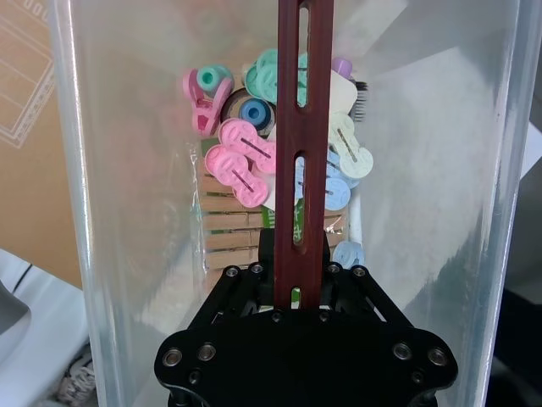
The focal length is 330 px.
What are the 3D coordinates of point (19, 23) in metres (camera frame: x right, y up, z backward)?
(-0.261, 0.189, -0.345)

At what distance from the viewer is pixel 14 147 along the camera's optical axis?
1.307ft

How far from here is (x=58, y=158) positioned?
0.409 m

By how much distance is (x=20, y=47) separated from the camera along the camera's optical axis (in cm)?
35.5

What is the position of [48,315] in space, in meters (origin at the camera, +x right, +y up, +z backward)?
(-0.467, -0.235, -0.696)

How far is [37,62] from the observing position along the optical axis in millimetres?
363

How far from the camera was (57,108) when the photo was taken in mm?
388

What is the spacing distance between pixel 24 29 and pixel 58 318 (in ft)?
1.977

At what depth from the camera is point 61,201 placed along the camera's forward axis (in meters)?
0.426

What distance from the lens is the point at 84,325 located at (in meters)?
0.760

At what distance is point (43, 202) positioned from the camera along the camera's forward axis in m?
0.424

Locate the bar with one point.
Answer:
(292, 127)

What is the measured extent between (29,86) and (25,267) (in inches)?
14.28

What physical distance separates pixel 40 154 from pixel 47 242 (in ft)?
0.385
